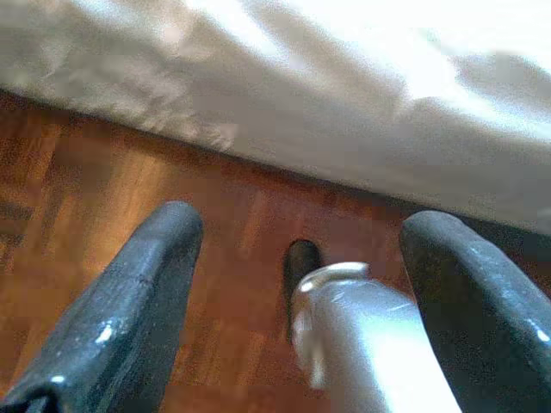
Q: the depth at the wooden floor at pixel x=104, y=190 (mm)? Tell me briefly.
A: Approximately 695 mm.
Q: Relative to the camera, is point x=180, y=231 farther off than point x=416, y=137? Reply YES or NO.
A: NO
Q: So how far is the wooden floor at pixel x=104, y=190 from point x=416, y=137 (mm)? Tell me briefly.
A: Approximately 624 mm.
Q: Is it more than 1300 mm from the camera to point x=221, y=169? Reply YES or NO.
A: NO
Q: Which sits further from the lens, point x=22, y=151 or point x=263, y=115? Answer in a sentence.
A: Point x=22, y=151 is the farther one.
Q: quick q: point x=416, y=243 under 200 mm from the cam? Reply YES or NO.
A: YES
